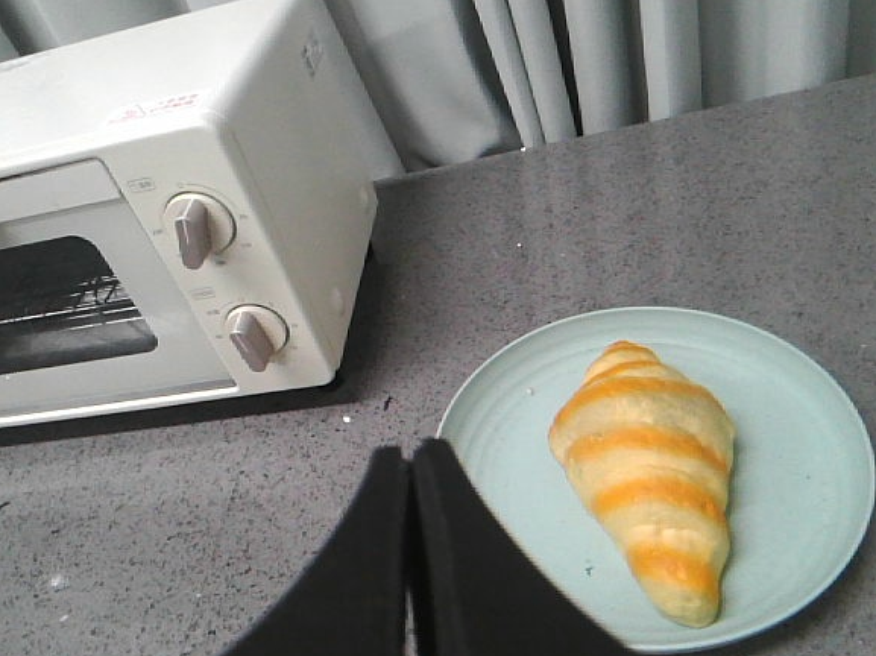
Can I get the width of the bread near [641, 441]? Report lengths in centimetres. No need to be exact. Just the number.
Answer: 8
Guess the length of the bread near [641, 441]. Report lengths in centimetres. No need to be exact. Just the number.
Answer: 12
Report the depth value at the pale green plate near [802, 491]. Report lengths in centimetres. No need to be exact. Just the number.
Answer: 34
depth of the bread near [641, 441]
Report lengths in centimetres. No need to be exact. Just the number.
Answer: 34
